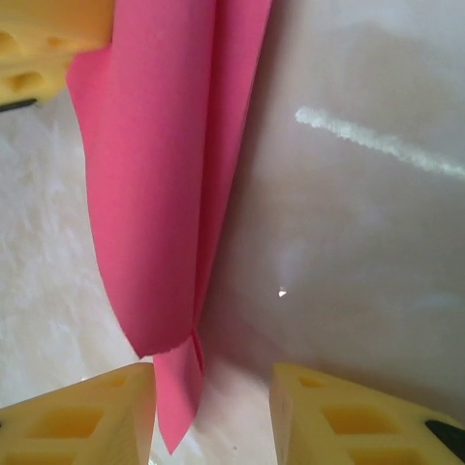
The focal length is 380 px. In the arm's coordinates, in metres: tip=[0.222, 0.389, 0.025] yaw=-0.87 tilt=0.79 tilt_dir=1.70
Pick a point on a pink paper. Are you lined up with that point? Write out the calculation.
Pink paper: at (160, 97)
Spot straight below the gripper: (246, 363)
Error right in the image ≈ -0.003 m
Error up in the image ≈ 0.065 m
Image right, in the arm's axes = (cos(yaw), sin(yaw)) = (cos(-0.87), sin(-0.87)) = (0.645, -0.764)
Image up, in the arm's axes = (-sin(yaw), cos(yaw)) = (0.764, 0.645)
Move = error right × image right + error up × image up = -0.003 × (0.645, -0.764) + 0.065 × (0.764, 0.645) = (0.048, 0.044) m
New position = tip + move = (0.222, 0.389) + (0.048, 0.044) = (0.270, 0.433) m
Distance to move = √(0.048² + 0.044²) = 0.065 m
Lined up (within 0.02 m)? 0.065 ≥ 0.02, so no
